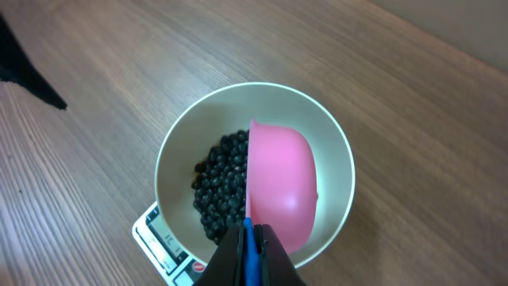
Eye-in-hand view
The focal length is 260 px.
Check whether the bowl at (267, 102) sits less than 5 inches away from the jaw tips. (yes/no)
No.
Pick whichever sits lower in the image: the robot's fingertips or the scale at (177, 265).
The scale at (177, 265).
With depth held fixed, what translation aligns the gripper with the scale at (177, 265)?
Left by 3.2 inches and down by 6.4 inches.
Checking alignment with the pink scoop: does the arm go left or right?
Right.
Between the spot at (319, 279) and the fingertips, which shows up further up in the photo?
The fingertips.
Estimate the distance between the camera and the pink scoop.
4.7 inches.
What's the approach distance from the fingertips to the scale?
4.8 inches.
